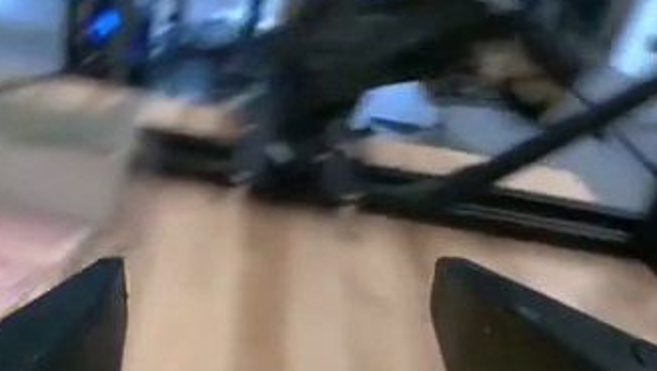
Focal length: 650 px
Judging from the image, how far is the spot at <347, 147> from the spot at <39, 119>? Use metres. Reply in plain English. -> My estimate is 0.300 meters.
Find the distance between the spot at <301, 117> and the camera. Use metres. Reply in plain English. -> Close to 0.615 meters.
For the spot at <347, 147> and the spot at <319, 367>, whose distance to the camera is larger? Reply in plain English. -> Probably the spot at <347, 147>.
Report the depth value at the spot at <59, 25>. Use metres. Reply in plain English. -> Estimated at 3.351 meters.
Out of the spot at <21, 183> and the spot at <189, 207>, which one is the farther away? Reply in plain English. -> The spot at <189, 207> is more distant.
